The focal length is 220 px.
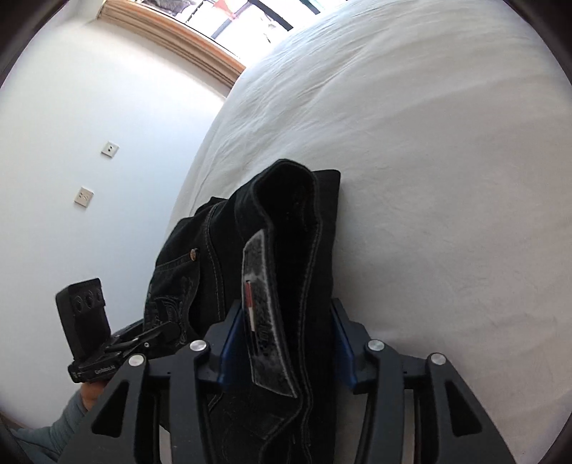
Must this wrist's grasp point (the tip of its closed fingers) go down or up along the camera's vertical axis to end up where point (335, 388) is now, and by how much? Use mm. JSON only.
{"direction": "down", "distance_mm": 39}

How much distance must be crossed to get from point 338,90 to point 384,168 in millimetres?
152

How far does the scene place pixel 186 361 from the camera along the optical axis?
0.214 feet

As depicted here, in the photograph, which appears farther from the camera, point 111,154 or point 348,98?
point 111,154

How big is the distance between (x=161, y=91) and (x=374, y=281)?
1938 mm

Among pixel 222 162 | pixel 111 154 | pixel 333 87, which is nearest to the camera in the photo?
pixel 333 87

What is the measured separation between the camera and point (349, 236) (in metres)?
0.14

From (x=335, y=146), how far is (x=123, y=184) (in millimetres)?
1296

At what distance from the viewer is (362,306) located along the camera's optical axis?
117mm

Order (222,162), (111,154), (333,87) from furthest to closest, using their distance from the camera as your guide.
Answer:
(111,154), (222,162), (333,87)

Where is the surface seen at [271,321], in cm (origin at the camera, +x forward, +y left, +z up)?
(9.0, 0.6, -3.2)

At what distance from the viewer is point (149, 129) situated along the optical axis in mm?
1115

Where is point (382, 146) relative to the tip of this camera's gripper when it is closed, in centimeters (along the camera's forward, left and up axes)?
(1.5, -7.2, 11.4)

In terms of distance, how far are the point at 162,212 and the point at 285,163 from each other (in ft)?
4.22

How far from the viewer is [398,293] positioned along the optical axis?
105mm

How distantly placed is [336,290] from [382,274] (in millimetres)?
31

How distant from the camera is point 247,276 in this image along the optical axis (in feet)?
0.34

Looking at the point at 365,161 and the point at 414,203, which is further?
the point at 365,161

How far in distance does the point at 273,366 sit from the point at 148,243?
1.23 metres

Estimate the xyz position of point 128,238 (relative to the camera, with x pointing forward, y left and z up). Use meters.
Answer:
(0.964, 0.863, 0.046)

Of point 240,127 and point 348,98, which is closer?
point 348,98

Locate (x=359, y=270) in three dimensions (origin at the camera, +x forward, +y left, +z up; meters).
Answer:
(0.126, -0.044, -0.014)

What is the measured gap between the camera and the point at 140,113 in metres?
1.06

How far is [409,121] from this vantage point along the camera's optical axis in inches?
5.21

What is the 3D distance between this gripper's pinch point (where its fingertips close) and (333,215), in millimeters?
68

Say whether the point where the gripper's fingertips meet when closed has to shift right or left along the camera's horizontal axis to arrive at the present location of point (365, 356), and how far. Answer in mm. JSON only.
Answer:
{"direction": "right", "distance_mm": 29}

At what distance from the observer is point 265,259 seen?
0.312ft
